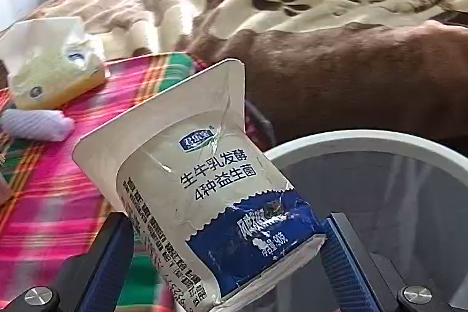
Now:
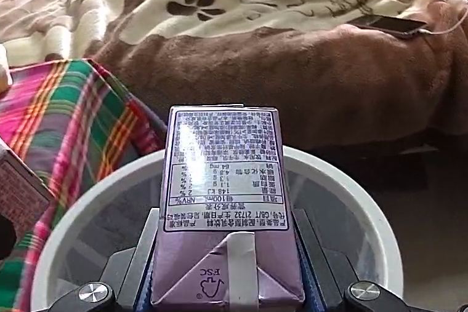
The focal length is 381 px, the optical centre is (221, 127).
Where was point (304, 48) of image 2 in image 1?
[397, 44]
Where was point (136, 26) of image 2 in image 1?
[225, 21]
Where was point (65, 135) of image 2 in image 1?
hidden
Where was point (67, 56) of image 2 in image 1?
[157, 50]
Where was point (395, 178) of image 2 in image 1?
out of view
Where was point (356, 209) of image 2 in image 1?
out of view
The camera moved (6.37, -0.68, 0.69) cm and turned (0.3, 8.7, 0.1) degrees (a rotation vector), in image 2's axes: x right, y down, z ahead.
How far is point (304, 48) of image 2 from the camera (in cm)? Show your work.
Match in image 1: (397, 44)
Lens distortion: too large to triangulate
Estimated depth ≈ 59.1 cm
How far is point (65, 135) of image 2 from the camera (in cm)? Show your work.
Match in image 1: hidden, so can't triangulate
Estimated depth ≈ 37.8 cm
